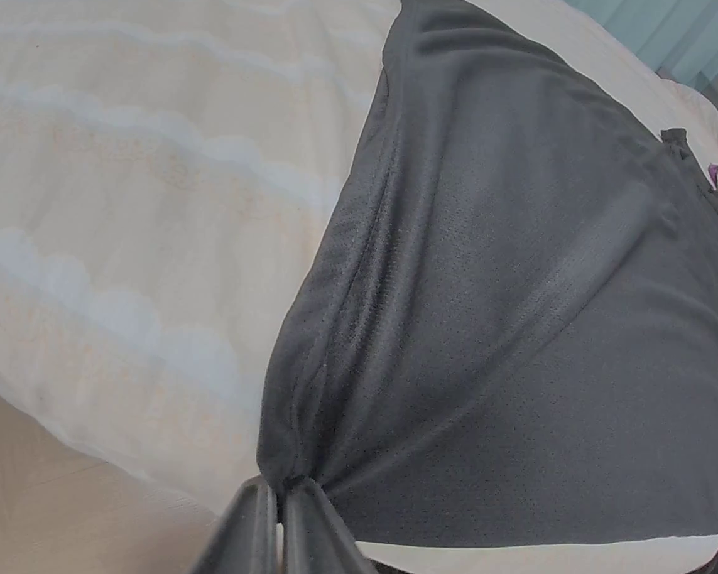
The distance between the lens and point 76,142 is 4.0 inches.
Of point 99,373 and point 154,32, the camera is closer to point 99,373.
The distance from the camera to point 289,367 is 3.6 inches.
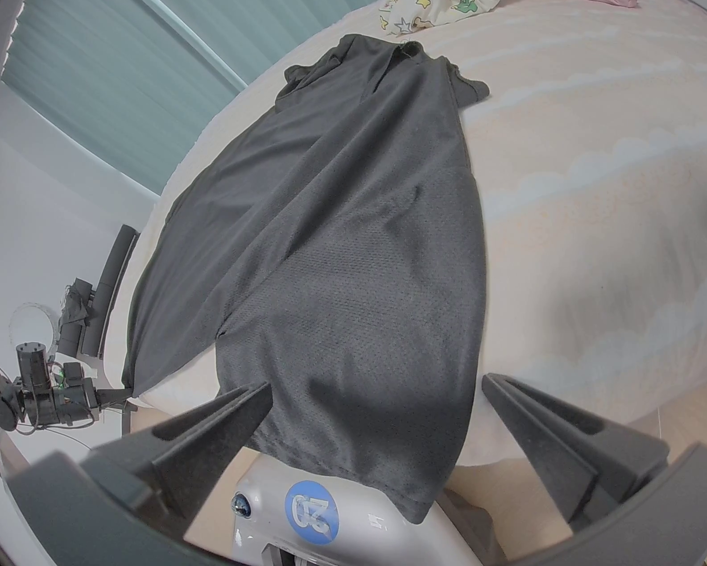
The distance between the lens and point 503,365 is 2.9 inches.
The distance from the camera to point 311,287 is 4.7 inches.
